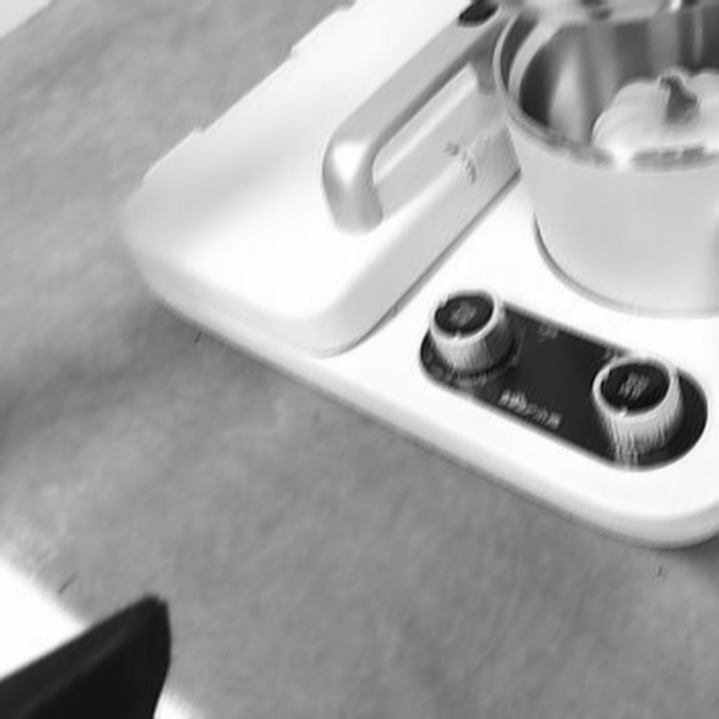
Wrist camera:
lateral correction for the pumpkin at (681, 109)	Right
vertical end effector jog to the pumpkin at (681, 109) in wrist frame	Up: 0.05 metres
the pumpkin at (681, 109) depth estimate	0.39 metres
